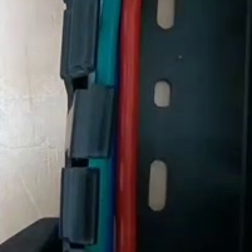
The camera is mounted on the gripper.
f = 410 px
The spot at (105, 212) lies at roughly 3.4 inches from the camera.
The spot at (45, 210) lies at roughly 4.1 inches from the camera.
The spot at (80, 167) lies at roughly 3.0 inches from the camera.
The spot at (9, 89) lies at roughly 4.3 inches from the camera.
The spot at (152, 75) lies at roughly 4.0 inches from the camera.
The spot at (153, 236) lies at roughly 3.8 inches from the camera.
